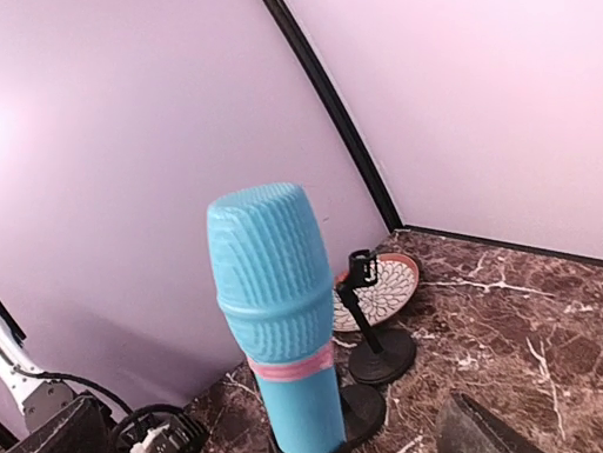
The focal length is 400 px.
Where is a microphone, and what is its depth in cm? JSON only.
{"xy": [270, 265], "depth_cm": 12.9}
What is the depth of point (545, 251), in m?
0.590
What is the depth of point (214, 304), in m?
0.817
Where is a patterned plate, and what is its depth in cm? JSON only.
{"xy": [384, 298], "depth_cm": 71.5}
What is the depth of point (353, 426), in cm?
49.4
